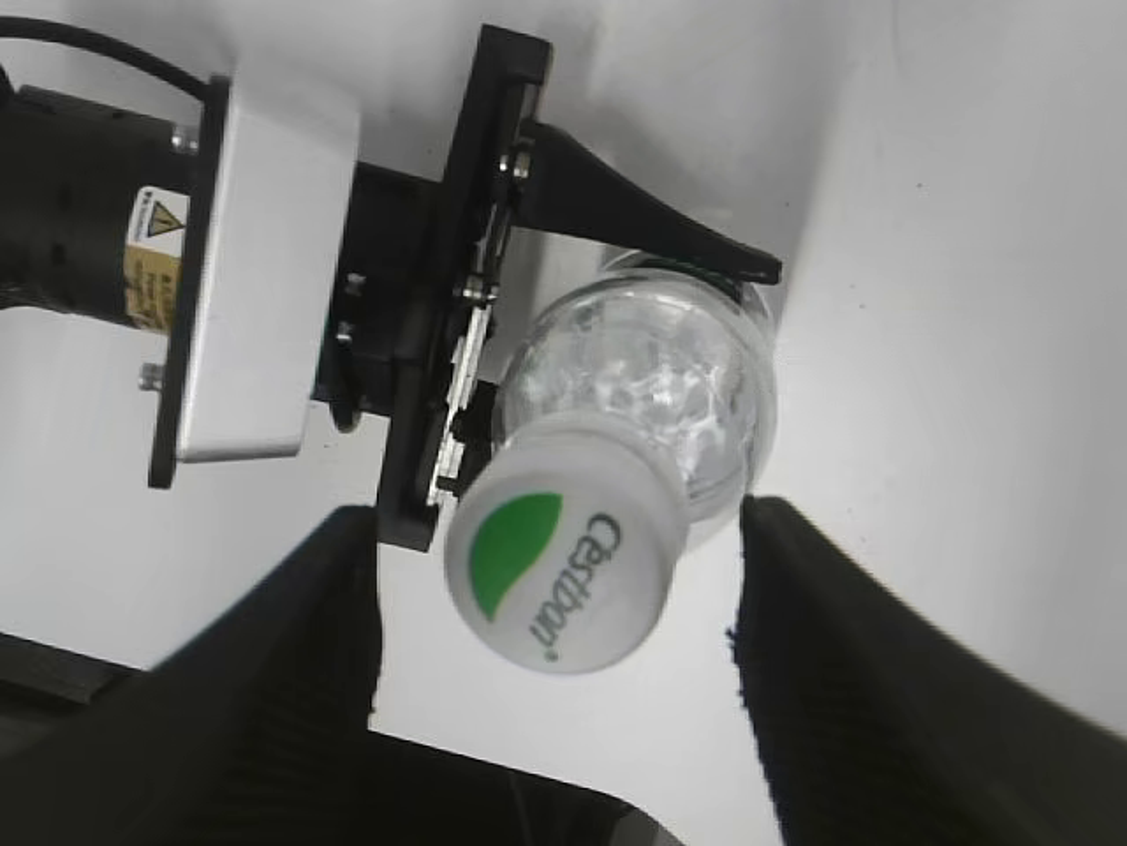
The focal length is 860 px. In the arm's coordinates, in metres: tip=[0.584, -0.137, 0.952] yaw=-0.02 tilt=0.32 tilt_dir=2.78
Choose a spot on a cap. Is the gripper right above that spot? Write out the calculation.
Cap: at (564, 568)
Spot straight below the gripper: (559, 571)
Offset right in the picture ≈ 0.005 m
Offset up in the picture ≈ 0.008 m
Picture right, in the arm's axes = (cos(yaw), sin(yaw)) = (cos(-0.02), sin(-0.02)) = (1.000, -0.020)
Picture up, in the arm's axes = (-sin(yaw), cos(yaw)) = (0.020, 1.000)
Move = offset right × picture right + offset up × picture up = 0.005 × (1.000, -0.020) + 0.008 × (0.020, 1.000) = (0.005, 0.008) m
Target = tip + move = (0.584, -0.137) + (0.005, 0.008) = (0.589, -0.129) m
Length of the move = √(0.005² + 0.008²) = 0.009 m
Lined up (within 0.02 m)? 0.009 < 0.02, so yes
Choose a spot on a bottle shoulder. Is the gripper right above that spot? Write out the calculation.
Bottle shoulder: at (680, 379)
Spot straight below the gripper: (559, 571)
Offset right in the picture ≈ 0.011 m
Offset up in the picture ≈ 0.016 m
Picture right, in the arm's axes = (cos(yaw), sin(yaw)) = (cos(-0.02), sin(-0.02)) = (1.000, -0.020)
Picture up, in the arm's axes = (-sin(yaw), cos(yaw)) = (0.020, 1.000)
Move = offset right × picture right + offset up × picture up = 0.011 × (1.000, -0.020) + 0.016 × (0.020, 1.000) = (0.011, 0.016) m
Target = tip + move = (0.584, -0.137) + (0.011, 0.016) = (0.595, -0.121) m
Length of the move = √(0.011² + 0.016²) = 0.019 m
Lined up (within 0.02 m)? 0.019 < 0.02, so yes
